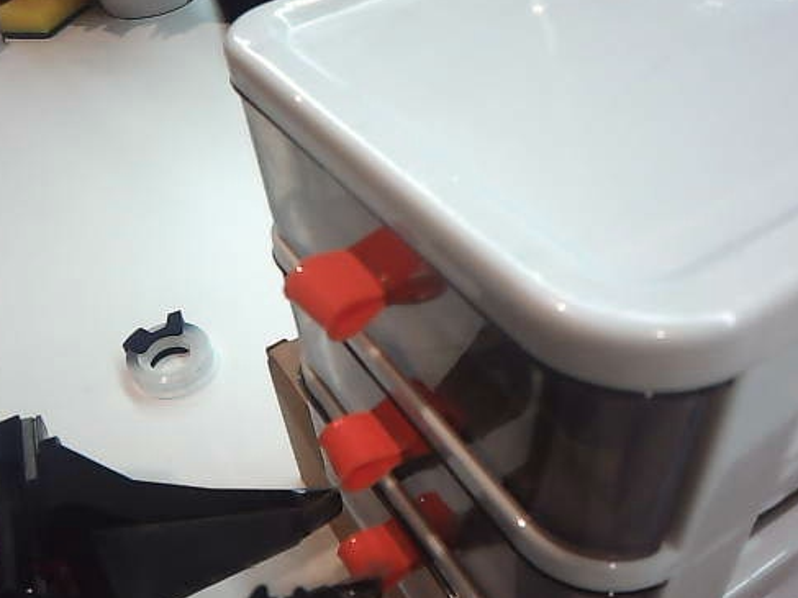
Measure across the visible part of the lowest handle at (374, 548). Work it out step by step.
True size ≈ 1.6 cm
Edges: (362, 529), (396, 581)
Size in the image = sqrt((396 - 362)^2 + (581 - 529)^2) = 62 px
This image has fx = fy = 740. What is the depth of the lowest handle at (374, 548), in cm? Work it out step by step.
Depth = focal length * true size / size in the image = 740 * 1.6 / 62 = 19.1 cm
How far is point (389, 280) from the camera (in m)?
0.13
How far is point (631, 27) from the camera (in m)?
0.14
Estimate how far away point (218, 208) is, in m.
0.56
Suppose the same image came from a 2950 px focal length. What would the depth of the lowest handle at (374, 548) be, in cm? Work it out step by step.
Depth = focal length * true size / size in the image = 2950 * 1.6 / 62 = 76.1 cm
